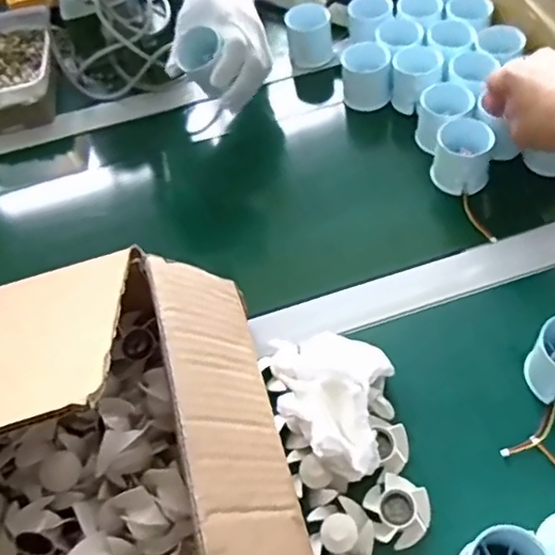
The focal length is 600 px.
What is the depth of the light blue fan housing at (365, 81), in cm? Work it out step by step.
Endpoints: (366, 41), (365, 112)
Actual span ≈ 8.0 cm
Apparent span = √((366 − 365)² + (112 − 41)²) = 71 px
Depth = focal length × actual span ÷ apparent span = 600 × 8.0 ÷ 71 = 67.6 cm
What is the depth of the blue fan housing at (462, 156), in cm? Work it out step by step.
Endpoints: (463, 116), (463, 195)
Actual span ≈ 7.6 cm
Apparent span = 195 − 116 = 79 px
Depth = focal length × actual span ÷ apparent span = 600 × 7.6 ÷ 79 = 57.7 cm
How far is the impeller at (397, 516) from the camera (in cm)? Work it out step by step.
Endpoints: (397, 475), (397, 550)
Actual span ≈ 5.1 cm
Apparent span = 550 − 475 = 75 px
Depth = focal length × actual span ÷ apparent span = 600 × 5.1 ÷ 75 = 40.8 cm
